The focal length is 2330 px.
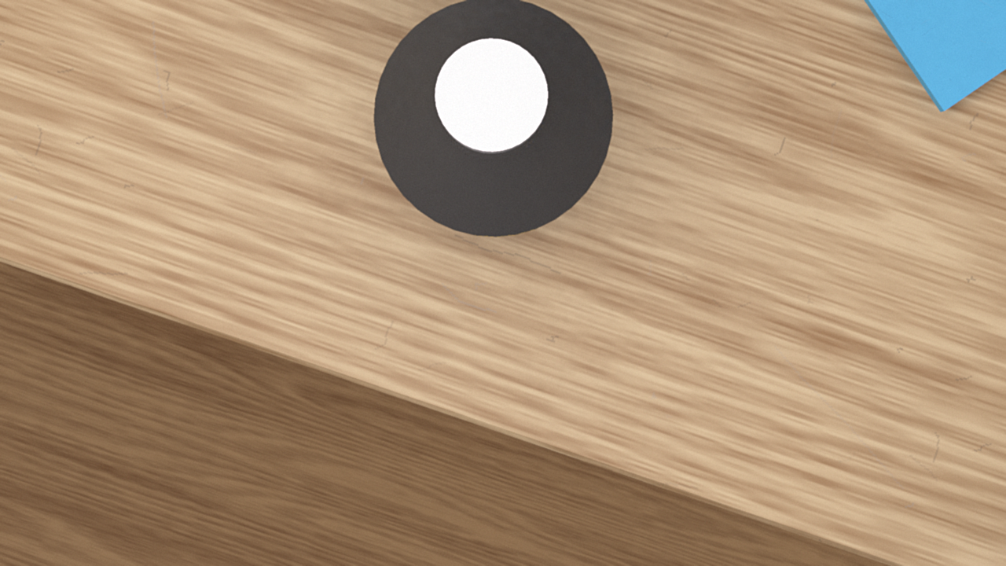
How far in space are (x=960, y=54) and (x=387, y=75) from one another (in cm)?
28.3

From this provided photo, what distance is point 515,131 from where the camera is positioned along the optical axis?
62.5 centimetres

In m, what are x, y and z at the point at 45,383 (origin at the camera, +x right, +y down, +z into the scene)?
(-0.362, 0.079, 1.844)

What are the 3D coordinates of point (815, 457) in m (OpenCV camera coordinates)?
(0.124, 0.070, 0.928)

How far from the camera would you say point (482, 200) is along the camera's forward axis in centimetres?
71.5

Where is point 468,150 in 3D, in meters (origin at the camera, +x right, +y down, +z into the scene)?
(-0.010, -0.038, 0.664)

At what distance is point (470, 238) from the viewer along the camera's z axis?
926 mm

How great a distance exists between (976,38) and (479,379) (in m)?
0.237

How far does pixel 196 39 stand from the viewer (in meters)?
0.925

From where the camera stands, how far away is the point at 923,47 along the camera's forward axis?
916mm

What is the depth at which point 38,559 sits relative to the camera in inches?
72.73

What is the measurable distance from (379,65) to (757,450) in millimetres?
214

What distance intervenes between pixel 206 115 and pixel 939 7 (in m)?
0.292

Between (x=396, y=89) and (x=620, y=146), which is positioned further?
(x=620, y=146)

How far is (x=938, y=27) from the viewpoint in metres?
0.916

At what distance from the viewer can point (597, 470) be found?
184.6 cm

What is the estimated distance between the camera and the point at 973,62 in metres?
0.916

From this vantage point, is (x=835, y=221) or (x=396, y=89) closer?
(x=396, y=89)

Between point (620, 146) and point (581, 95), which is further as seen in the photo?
point (620, 146)

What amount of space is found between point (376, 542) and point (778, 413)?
955 millimetres

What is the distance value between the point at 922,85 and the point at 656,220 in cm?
11.8
